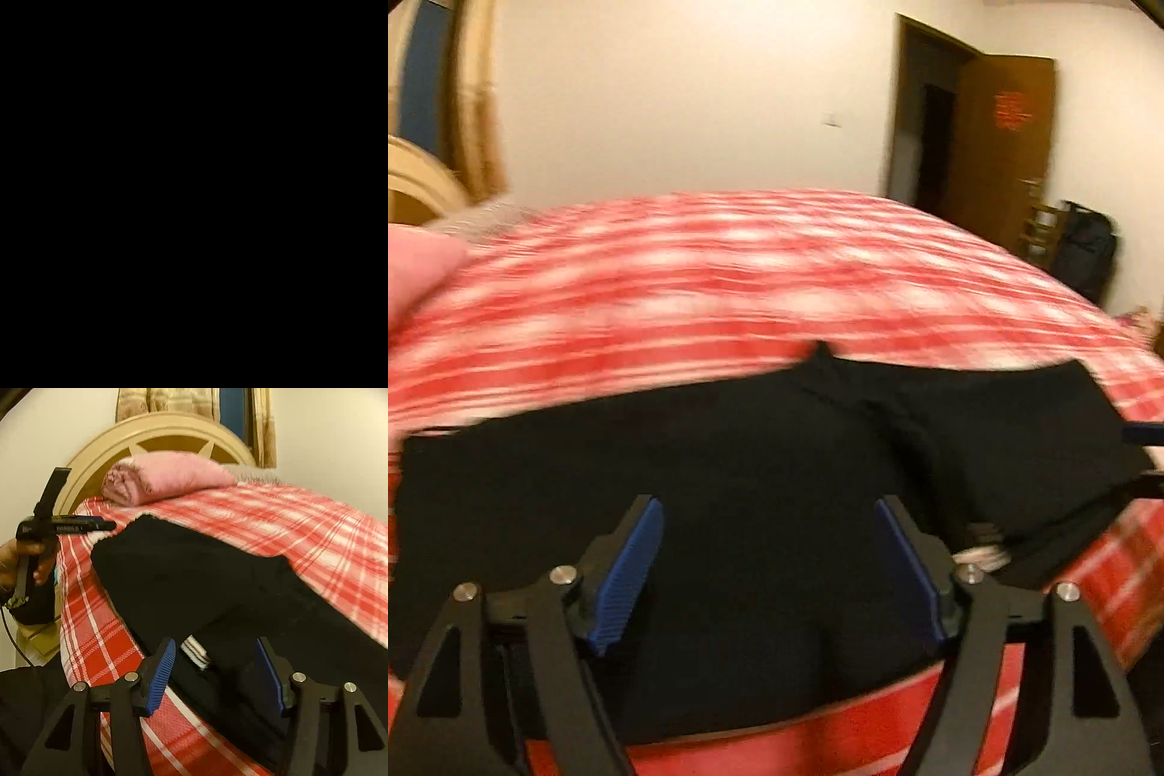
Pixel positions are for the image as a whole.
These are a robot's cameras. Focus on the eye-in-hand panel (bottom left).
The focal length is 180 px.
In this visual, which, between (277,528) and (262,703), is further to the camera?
(277,528)

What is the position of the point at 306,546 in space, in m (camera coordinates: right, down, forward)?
(0.236, -0.080, 0.333)

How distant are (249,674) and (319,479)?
6.957 ft

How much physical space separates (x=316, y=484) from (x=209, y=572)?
2.006 meters

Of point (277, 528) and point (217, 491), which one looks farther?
point (217, 491)

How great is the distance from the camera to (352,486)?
116.2 centimetres

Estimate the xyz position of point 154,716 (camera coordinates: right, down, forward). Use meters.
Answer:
(-0.038, 0.117, 0.128)

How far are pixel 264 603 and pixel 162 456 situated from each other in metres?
0.735

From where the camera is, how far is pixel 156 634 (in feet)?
0.601

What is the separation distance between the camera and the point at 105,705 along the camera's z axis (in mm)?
62

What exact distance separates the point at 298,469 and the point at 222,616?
2.019 metres

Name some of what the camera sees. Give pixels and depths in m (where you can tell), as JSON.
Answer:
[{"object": "curtain", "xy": [167, 399]}, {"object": "pants", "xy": [211, 579], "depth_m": 0.236}, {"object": "round cream headboard", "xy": [163, 427]}, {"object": "pink pillow", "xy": [163, 474], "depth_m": 0.581}, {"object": "bed", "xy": [360, 555], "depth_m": 0.310}]

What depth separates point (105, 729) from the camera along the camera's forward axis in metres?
0.115

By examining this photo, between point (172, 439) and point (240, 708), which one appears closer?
point (240, 708)

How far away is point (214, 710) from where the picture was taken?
0.120 meters

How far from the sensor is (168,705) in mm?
135

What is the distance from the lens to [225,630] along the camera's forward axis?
0.174 metres

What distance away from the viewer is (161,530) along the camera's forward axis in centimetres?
33.4
